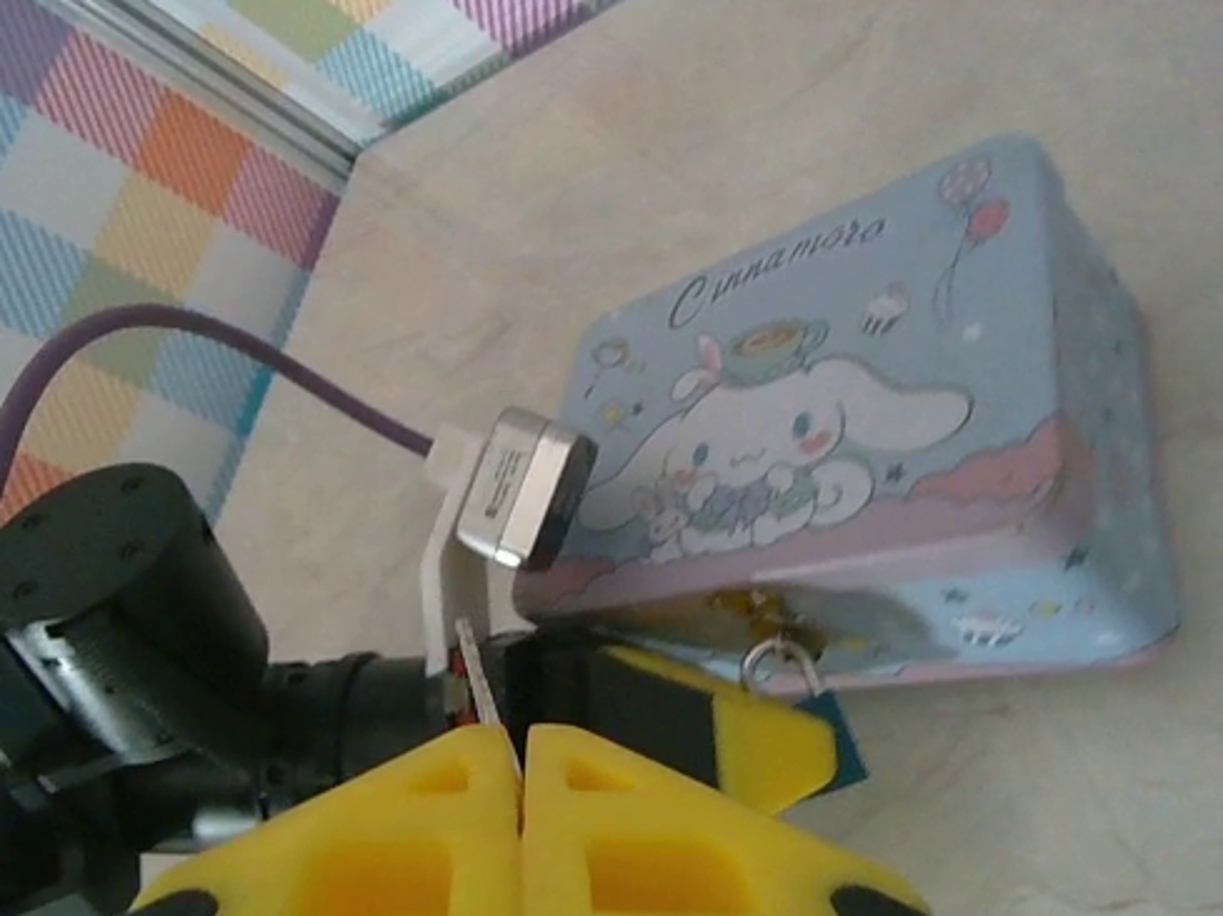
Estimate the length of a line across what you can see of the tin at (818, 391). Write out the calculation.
True span ~ 13.9 cm
Edge pixels: (796, 229), (860, 685)
Apparent span = sqrt((860 - 796)**2 + (685 - 229)**2) = 460 px
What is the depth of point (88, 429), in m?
0.802
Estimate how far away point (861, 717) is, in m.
0.314
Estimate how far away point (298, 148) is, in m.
0.942
